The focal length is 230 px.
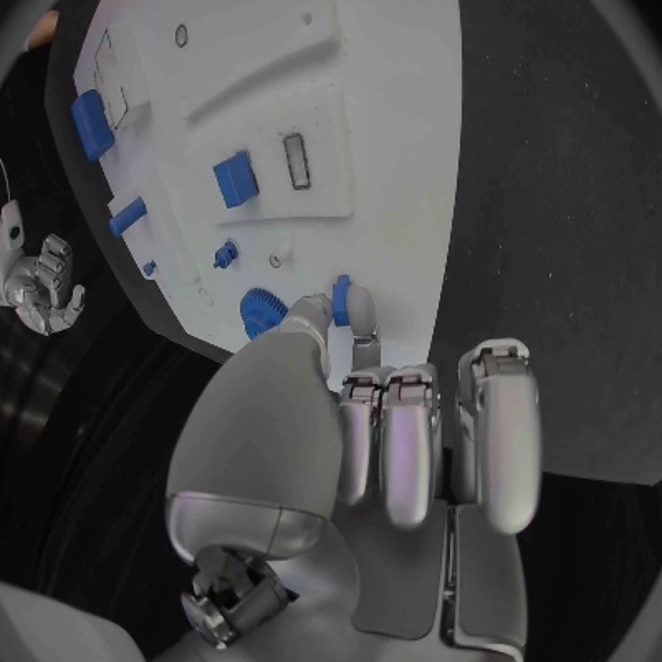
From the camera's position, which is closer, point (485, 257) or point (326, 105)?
point (326, 105)

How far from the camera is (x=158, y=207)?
0.531 ft

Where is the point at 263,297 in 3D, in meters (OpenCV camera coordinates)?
(-0.059, -0.024, 0.193)

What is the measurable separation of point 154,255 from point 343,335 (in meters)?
0.234

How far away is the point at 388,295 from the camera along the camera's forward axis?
14.2 cm

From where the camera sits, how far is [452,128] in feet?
0.238

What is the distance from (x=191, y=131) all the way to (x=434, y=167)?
0.157 m

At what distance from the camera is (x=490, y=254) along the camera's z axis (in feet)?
0.329

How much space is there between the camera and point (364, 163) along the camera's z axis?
9.9cm

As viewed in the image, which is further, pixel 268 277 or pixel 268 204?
pixel 268 277

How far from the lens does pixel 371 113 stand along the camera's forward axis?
8.3 centimetres

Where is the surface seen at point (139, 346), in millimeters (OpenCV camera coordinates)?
(-1164, 59, 1068)

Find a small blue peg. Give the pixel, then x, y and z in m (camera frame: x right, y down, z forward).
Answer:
(341, 298), at (0.006, -0.016, 0.136)

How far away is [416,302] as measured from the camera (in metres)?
0.135

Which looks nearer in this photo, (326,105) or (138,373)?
(326,105)

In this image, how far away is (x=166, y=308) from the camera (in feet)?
1.110

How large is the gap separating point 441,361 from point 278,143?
158 millimetres

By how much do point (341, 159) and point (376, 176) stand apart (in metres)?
0.018
